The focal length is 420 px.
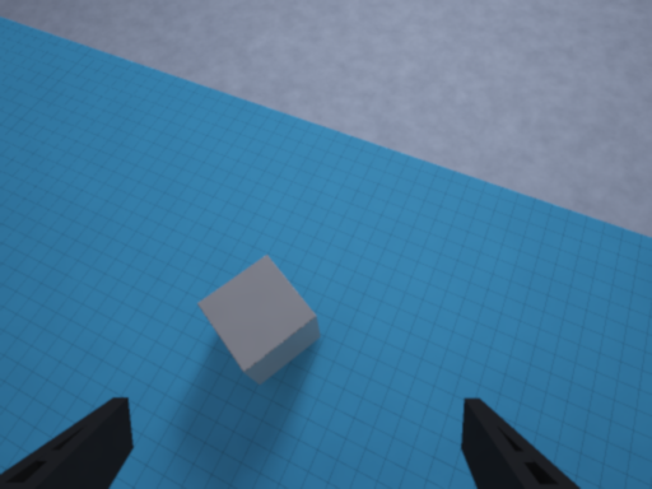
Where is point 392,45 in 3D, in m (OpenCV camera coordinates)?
(0.259, -0.772, 1.623)

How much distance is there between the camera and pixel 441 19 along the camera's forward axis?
1677 mm

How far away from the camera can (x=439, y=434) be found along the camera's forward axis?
161 millimetres

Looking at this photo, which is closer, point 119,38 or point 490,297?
point 490,297

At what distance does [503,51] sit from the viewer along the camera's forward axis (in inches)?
62.45

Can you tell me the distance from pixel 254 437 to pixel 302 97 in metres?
1.488

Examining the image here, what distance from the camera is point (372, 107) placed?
148.7 centimetres

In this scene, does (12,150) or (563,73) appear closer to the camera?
(12,150)

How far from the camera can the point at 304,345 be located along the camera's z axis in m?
0.173

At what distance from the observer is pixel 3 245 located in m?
0.205

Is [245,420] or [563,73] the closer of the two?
[245,420]

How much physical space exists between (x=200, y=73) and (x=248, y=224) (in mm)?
1591

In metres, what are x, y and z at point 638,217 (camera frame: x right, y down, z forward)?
(0.940, -0.082, 1.259)

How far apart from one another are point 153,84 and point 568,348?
0.258m

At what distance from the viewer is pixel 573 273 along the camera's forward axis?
188mm

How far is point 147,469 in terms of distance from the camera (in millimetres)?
160

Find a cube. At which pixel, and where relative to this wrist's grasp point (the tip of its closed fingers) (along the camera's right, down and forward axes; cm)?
(261,320), offset (-1.5, -2.3, 3.4)

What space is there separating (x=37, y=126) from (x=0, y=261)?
0.084 meters
